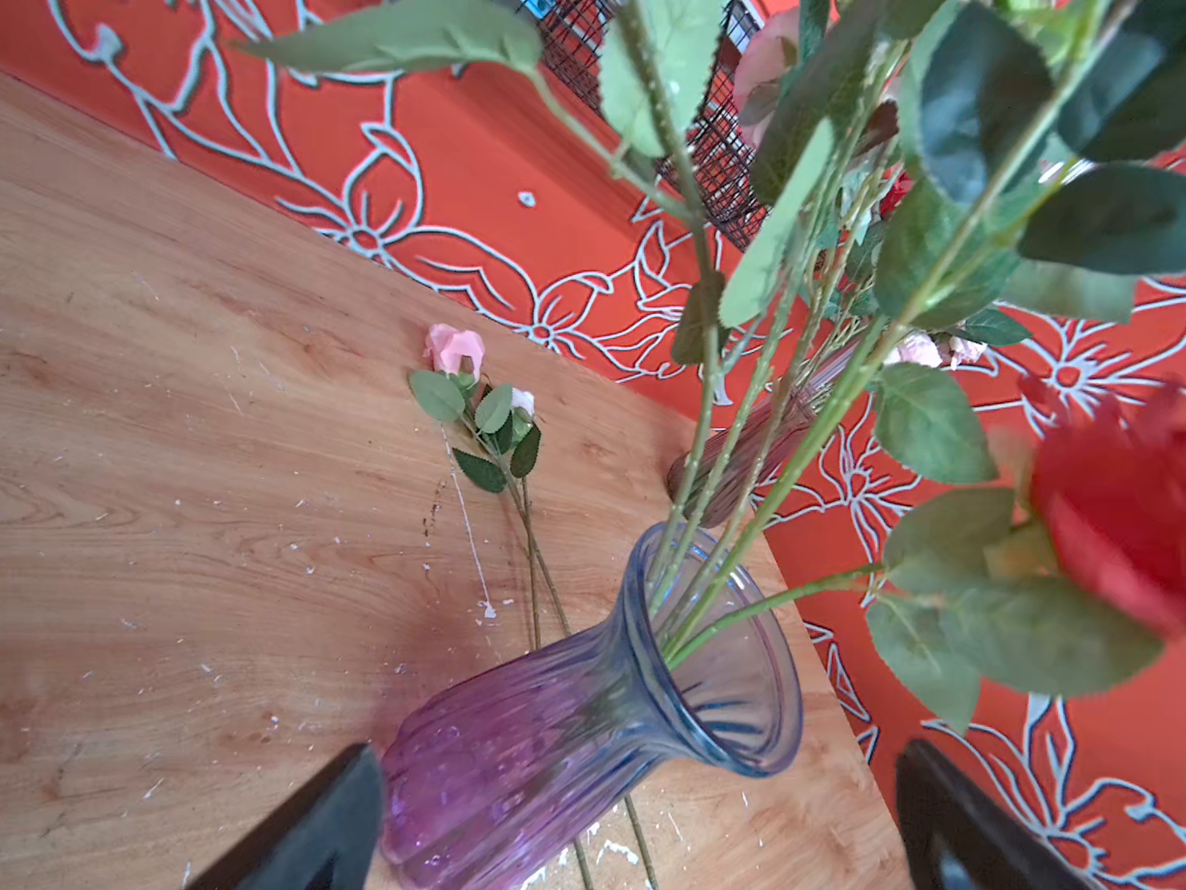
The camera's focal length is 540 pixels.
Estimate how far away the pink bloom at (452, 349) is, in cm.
49.3
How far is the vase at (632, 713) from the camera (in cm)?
26.9
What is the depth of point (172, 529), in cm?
30.2
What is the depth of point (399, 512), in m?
0.41
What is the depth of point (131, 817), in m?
0.23
